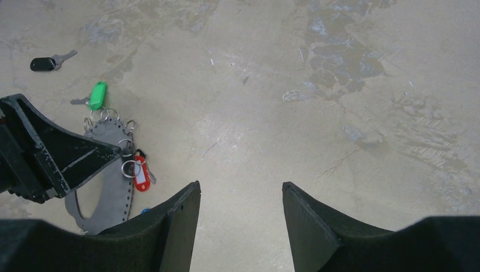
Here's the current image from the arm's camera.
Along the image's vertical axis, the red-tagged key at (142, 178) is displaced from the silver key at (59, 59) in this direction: down.
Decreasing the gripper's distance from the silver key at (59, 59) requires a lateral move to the left.
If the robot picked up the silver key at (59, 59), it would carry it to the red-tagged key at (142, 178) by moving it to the right in the frame.
